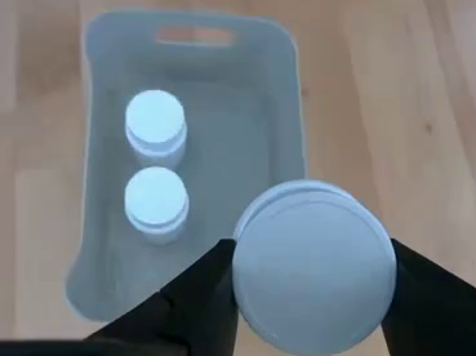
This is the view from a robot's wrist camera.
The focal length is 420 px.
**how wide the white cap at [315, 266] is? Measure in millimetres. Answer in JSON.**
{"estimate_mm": 34}

